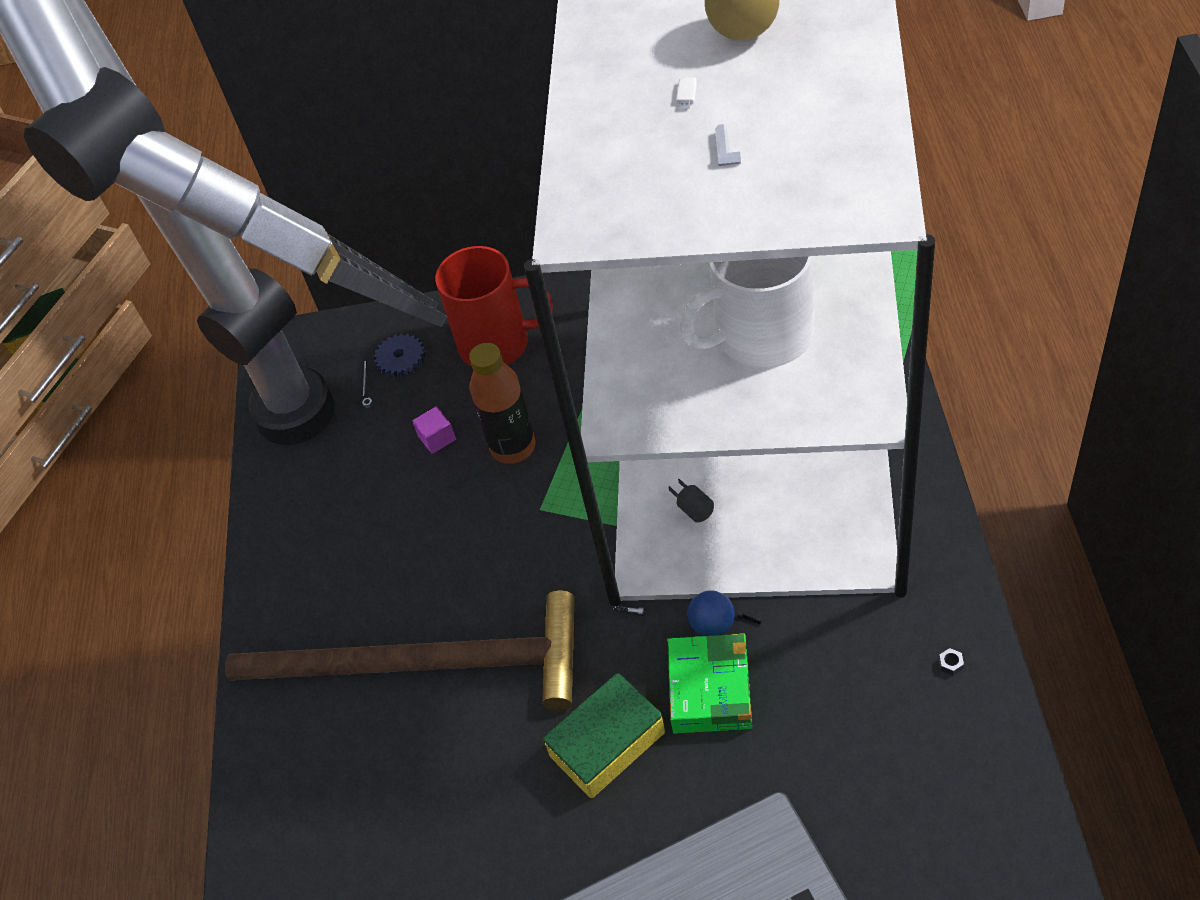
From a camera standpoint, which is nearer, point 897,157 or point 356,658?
point 897,157

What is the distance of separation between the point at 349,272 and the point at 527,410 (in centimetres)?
44.1

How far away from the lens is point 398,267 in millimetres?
2013

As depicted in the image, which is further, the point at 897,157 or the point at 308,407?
the point at 308,407

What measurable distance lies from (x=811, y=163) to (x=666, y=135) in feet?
0.36

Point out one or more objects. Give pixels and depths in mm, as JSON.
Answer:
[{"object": "ball", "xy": [711, 613], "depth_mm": 1259}]

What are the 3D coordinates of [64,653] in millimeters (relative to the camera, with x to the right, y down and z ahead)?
(-845, 321, 2210)

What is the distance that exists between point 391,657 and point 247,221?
444mm

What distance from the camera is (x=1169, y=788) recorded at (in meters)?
1.85

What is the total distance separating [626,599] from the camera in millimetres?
1324

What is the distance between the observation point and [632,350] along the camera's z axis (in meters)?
1.20

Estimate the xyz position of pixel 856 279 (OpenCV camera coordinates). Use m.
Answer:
(0.222, -0.148, 1.215)

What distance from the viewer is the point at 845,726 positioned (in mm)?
1221

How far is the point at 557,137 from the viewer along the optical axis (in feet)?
3.40

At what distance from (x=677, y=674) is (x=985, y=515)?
1.04 m

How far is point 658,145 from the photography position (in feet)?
3.34

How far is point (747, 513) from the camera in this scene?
135.5 cm

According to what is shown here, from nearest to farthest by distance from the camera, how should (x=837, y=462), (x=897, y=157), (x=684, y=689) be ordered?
(x=897, y=157) → (x=684, y=689) → (x=837, y=462)
